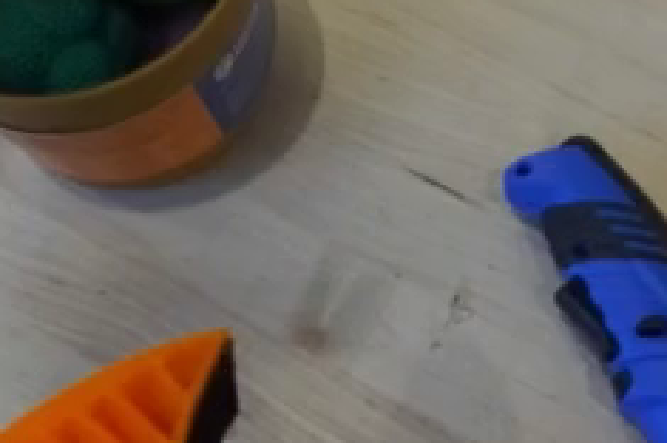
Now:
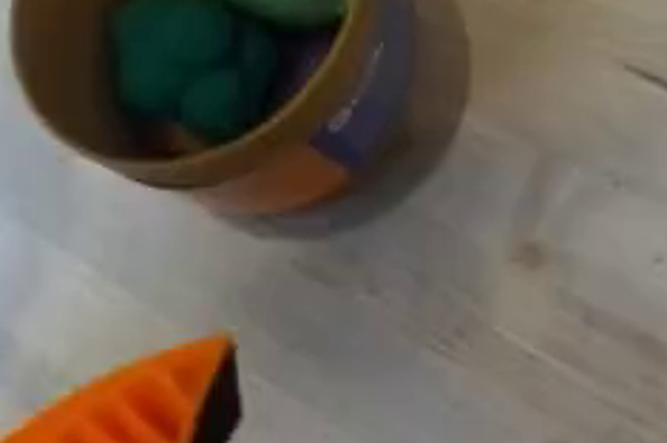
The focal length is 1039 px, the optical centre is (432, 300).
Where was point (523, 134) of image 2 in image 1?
[310, 226]
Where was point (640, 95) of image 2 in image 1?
[419, 195]
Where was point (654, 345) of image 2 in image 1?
[431, 424]
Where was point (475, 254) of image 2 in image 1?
[261, 337]
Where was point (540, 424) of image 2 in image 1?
out of view
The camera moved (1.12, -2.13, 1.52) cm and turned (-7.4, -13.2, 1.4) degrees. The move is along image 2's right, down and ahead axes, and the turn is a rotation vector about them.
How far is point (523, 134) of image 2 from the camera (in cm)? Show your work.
Match in image 1: (310, 226)
Lens distortion: small
With the camera's turn undone = (310, 226) rotated by (7.4, 13.2, -1.4) degrees = (547, 89)
Parallax in y = 89 - 134 = -45 px
Pixels from centre = 89 - 300 = -211 px
Depth = (focal length × move down - pixels from centre × move ahead) / parallax = (1039 × (-2.13) - (-211) × 1.52) / (-45) = (-2213.07 - (-320.72)) / (-45) = -1892.35 / (-45) = 42.1 cm
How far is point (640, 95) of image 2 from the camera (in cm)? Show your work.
Match in image 1: (419, 195)
Lens distortion: small
With the camera's turn undone = (419, 195) rotated by (7.4, 13.2, -1.4) degrees = (660, 49)
Parallax in y = 49 - 95 = -46 px
Pixels from centre = 49 - 300 = -251 px
Depth = (focal length × move down - pixels from centre × move ahead) / parallax = (1039 × (-2.13) - (-251) × 1.52) / (-46) = (-2213.07 - (-381.52)) / (-46) = -1831.55 / (-46) = 39.8 cm
